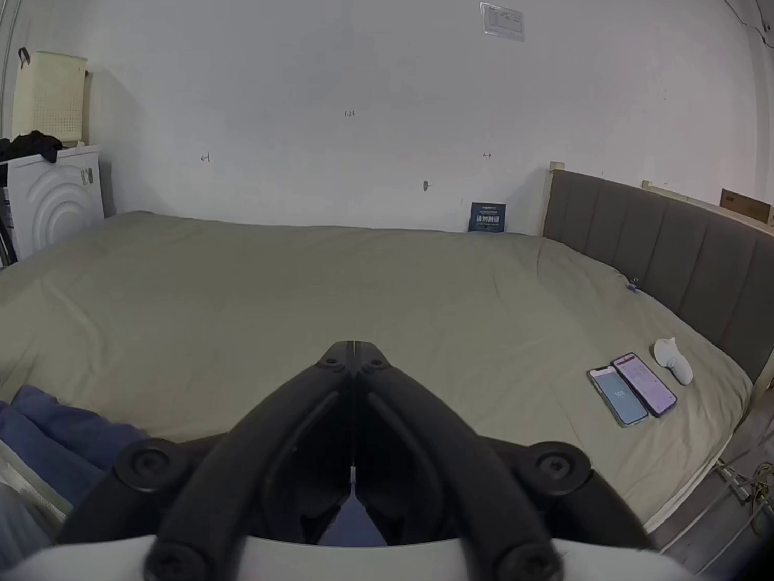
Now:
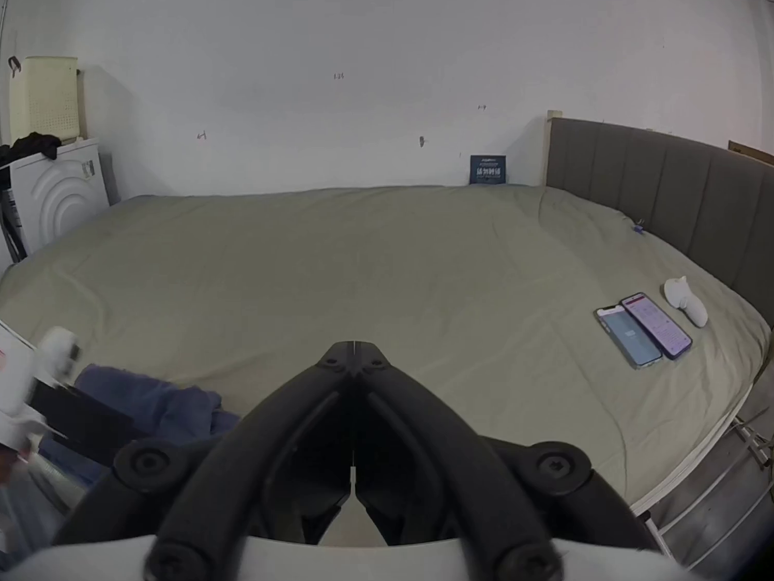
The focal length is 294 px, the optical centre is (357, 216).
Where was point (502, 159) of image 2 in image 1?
[502, 208]
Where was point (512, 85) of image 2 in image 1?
[517, 134]
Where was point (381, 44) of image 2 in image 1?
[394, 85]
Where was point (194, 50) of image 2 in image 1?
[206, 70]
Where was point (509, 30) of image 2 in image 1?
[519, 80]
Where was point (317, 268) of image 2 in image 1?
[322, 317]
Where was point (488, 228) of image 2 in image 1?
[489, 282]
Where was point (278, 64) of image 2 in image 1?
[290, 95]
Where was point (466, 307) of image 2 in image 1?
[468, 366]
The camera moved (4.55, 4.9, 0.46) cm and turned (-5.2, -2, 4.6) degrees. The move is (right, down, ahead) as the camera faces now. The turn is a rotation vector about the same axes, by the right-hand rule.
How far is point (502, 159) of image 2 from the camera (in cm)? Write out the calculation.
Match in image 1: (502, 208)
Lens distortion: too large to triangulate
Estimated depth ≈ 120.8 cm
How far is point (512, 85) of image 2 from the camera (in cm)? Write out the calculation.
Match in image 1: (517, 134)
Lens distortion: too large to triangulate
Estimated depth ≈ 109.5 cm
